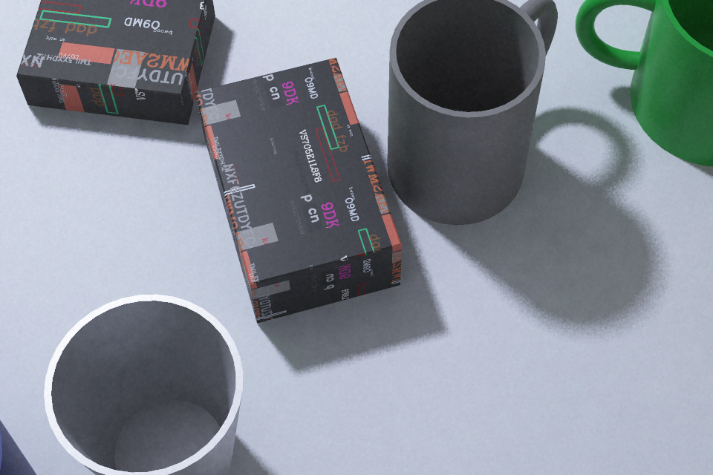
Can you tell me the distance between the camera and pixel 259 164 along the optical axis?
0.677m

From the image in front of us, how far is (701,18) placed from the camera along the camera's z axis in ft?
2.463

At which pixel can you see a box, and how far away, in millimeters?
[299,190], 670 millimeters

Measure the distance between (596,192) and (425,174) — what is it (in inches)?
4.00

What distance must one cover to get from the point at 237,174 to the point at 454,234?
11.8 centimetres

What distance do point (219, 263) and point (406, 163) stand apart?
0.358ft

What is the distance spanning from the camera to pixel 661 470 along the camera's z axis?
647 millimetres

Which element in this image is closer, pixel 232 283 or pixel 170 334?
pixel 170 334

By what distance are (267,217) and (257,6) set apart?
0.554 feet

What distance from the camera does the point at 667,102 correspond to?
2.300ft

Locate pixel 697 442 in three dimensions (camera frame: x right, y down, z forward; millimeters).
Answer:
(162, 98, 654)

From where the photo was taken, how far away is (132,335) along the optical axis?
0.612 m

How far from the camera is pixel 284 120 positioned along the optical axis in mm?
689

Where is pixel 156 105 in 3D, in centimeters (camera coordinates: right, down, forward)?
(-10.6, -7.0, 72.8)

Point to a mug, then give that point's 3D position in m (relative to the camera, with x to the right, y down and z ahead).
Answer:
[466, 76], at (0.057, -0.084, 0.713)

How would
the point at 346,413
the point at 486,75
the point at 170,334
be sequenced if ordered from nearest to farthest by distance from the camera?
the point at 170,334 < the point at 346,413 < the point at 486,75

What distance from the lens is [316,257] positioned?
2.141 ft

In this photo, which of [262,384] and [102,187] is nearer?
[262,384]

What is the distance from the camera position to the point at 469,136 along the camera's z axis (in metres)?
0.636
